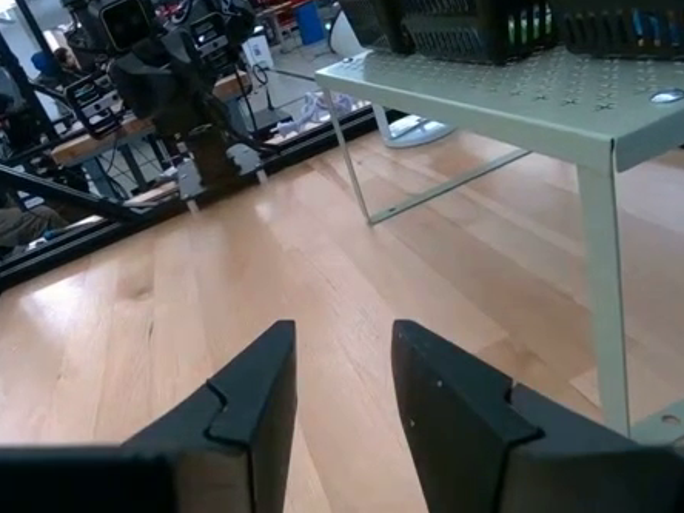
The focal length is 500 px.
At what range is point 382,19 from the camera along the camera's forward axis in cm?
35.0

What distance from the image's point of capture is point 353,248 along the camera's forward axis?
466 millimetres

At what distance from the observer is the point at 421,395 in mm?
89

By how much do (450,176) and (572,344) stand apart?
27.3 centimetres

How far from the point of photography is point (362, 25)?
1.320 ft

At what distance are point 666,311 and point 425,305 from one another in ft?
0.46

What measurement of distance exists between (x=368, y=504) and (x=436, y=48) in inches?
10.19

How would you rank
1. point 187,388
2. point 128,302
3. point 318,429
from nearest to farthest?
point 318,429, point 187,388, point 128,302

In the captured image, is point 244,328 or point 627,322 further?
point 244,328

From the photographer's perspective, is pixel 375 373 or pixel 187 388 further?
pixel 187 388

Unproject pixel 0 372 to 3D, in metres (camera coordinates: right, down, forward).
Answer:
(-0.337, 0.114, 0.466)

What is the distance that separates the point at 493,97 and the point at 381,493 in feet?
0.63

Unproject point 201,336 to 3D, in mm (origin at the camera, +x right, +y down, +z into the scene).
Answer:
(-120, 68, 416)

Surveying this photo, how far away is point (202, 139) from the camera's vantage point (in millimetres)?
671

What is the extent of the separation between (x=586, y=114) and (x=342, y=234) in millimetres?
332

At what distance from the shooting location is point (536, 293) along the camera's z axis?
0.34 m

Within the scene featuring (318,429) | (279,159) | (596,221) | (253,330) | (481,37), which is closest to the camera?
(596,221)

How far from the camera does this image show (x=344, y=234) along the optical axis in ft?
1.62

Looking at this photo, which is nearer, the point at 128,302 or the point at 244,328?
the point at 244,328

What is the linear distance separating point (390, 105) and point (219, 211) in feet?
1.35

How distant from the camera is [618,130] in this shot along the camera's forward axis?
15.8 centimetres

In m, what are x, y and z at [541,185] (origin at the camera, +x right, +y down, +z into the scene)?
(0.176, -0.063, 0.460)

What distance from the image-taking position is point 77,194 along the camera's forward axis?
0.66 m
